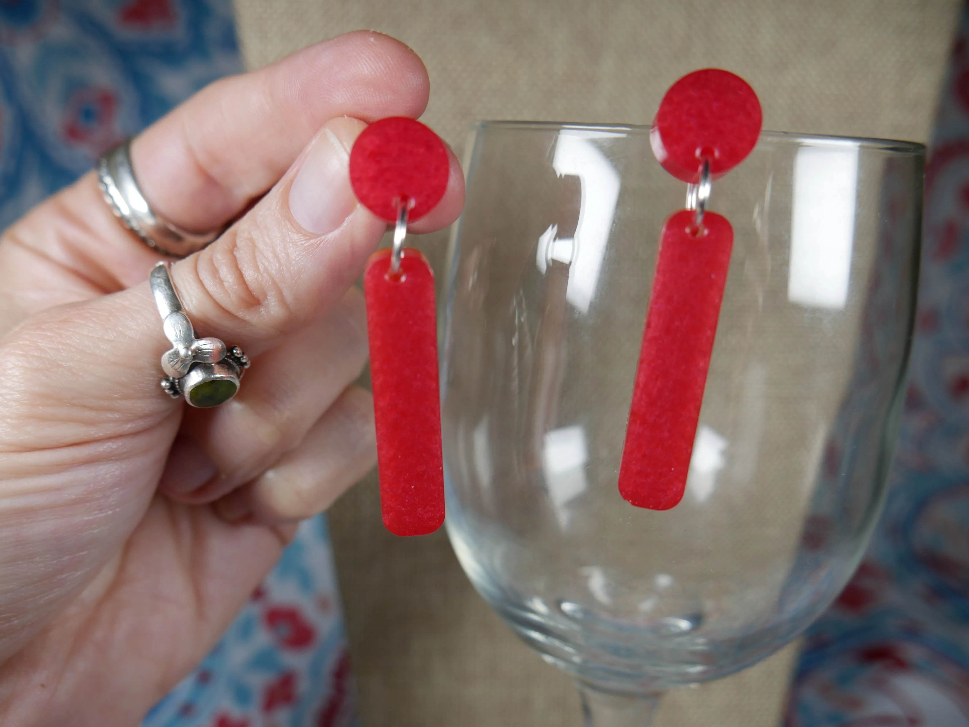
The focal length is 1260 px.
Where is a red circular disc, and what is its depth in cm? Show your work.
Location: (705, 124)
Opposite edges: (663, 166), (747, 84)
Span in the image = √((747 - 663)² + (166 - 84)²) = 117 px
Real span ≈ 1.5 cm
Distance from the camera = focal length × real span / span in the image = 1260 × 1.5 / 117 = 16.2 cm
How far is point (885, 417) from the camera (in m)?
0.199
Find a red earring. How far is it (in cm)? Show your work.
Location: (685, 282)
Opposite edges: (650, 506), (716, 69)
Span in the image = √((716 - 650)² + (506 - 69)²) = 442 px
Real span ≈ 5.7 cm
Distance from the camera = focal length × real span / span in the image = 1260 × 5.7 / 442 = 16.2 cm
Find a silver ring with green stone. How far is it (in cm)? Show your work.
Location: (192, 352)
Opposite edges: (151, 269), (221, 403)
Span in the image = √((221 - 151)² + (403 - 269)²) = 151 px
Real span ≈ 2.4 cm
Distance from the camera = focal length × real span / span in the image = 1260 × 2.4 / 151 = 20.0 cm
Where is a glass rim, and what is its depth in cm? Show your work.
Location: (765, 136)
Opposite edges: (475, 124), (925, 147)
Span in the image = √((925 - 475)² + (147 - 124)²) = 451 px
Real span ≈ 6.4 cm
Distance from the camera = focal length × real span / span in the image = 1260 × 6.4 / 451 = 17.9 cm
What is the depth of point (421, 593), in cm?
29.5
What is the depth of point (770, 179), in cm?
18.0
